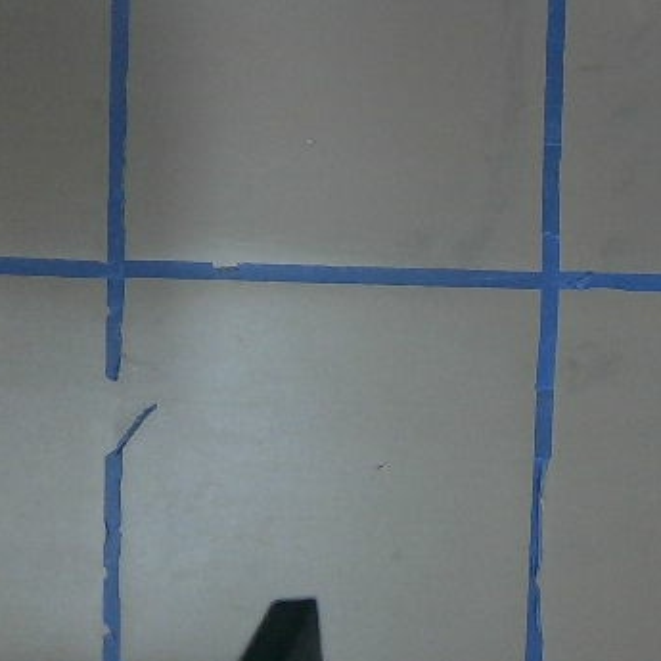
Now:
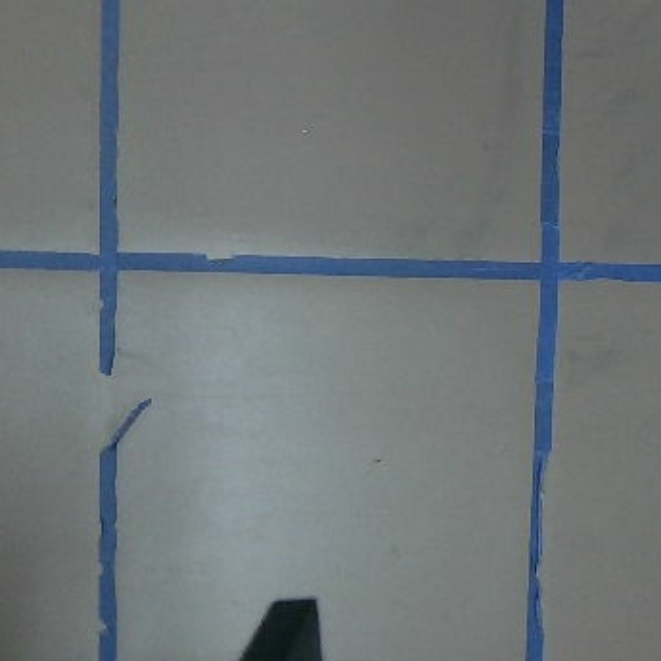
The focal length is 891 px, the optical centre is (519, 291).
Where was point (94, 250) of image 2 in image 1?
[102, 257]
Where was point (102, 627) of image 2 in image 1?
[106, 630]
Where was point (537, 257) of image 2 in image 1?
[538, 267]
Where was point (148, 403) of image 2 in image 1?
[153, 408]
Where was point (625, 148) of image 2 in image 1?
[625, 160]
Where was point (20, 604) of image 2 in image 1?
[24, 607]
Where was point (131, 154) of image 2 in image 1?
[139, 163]
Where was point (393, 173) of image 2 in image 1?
[397, 183]
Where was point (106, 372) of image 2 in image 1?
[112, 378]
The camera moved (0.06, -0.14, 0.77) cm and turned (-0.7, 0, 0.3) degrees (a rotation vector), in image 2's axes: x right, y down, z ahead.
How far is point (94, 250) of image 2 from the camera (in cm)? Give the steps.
Match in image 1: (102, 257)
Lens distortion: small
Corrected for the turn = (102, 257) rotated by (0.7, 0, -0.3) degrees = (102, 248)
Parallax in x = 102 - 94 = 8 px, too small to triangulate
Estimated depth ≈ 49.7 cm
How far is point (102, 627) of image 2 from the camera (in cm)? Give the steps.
Match in image 1: (106, 630)
Lens distortion: small
Corrected for the turn = (106, 630) rotated by (0.7, 0, -0.3) degrees = (110, 620)
Parallax in x = 110 - 102 = 8 px, too small to triangulate
Estimated depth ≈ 51.2 cm
